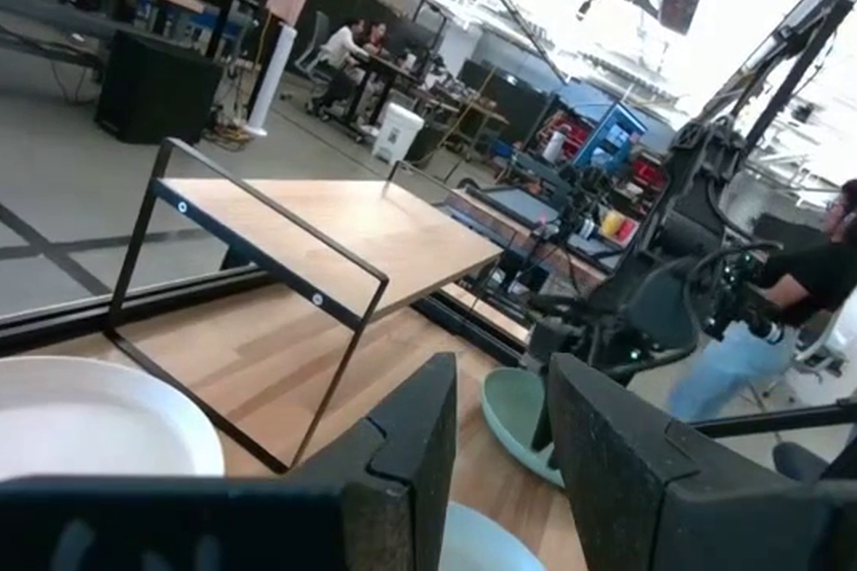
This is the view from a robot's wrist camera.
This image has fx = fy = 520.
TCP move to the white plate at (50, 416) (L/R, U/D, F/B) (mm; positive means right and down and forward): (-289, 145, 198)
